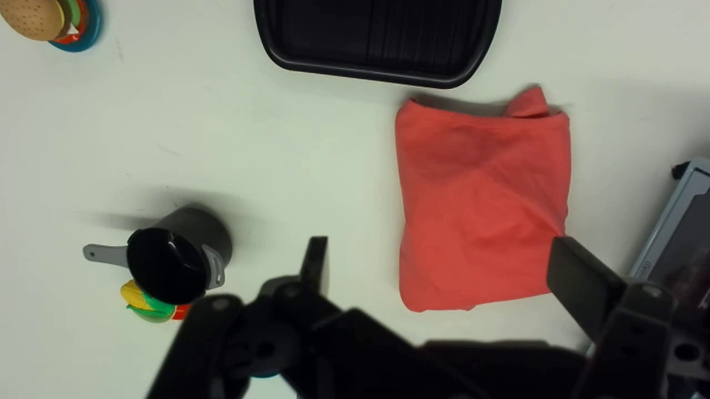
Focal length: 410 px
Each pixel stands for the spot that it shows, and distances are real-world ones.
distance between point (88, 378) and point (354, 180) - 25 inches
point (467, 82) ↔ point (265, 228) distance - 13 inches
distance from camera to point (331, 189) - 21 inches
